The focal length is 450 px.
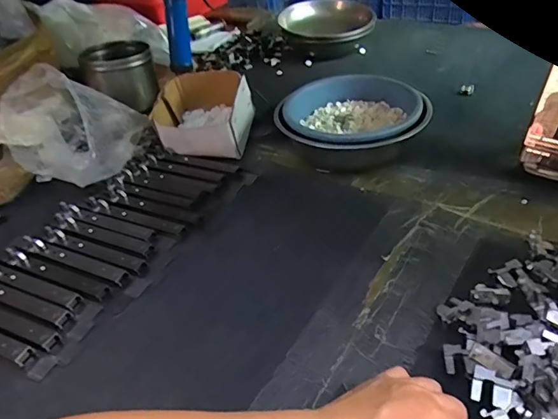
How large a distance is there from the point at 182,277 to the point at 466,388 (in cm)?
29.9

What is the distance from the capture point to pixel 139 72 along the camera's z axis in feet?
2.704

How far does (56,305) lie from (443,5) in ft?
7.790

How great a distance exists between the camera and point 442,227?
539 millimetres

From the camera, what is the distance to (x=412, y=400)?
27.9 centimetres

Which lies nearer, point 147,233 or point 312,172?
point 147,233

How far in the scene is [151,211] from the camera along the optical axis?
1.958ft

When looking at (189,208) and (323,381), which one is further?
(189,208)

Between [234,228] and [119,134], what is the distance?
0.285m

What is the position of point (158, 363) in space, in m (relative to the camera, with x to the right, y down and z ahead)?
(-0.115, 0.146, 0.425)

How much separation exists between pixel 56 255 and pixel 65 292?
0.074 m

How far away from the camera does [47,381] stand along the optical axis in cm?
41.5

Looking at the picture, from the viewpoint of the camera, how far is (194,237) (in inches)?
21.85

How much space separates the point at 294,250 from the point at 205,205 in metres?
0.153

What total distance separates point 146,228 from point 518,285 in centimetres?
42.7

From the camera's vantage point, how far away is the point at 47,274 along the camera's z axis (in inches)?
20.30

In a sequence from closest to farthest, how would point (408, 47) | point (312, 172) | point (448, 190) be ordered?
point (448, 190) → point (312, 172) → point (408, 47)

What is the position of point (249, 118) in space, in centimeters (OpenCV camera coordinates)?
(-4.9, -14.7, 72.8)

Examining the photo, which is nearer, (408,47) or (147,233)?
(147,233)

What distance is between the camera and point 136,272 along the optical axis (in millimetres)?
511

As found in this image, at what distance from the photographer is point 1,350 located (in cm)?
42.9

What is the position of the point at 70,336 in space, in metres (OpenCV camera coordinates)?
(-0.214, 0.130, 0.460)

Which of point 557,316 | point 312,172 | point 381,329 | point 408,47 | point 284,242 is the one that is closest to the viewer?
point 557,316
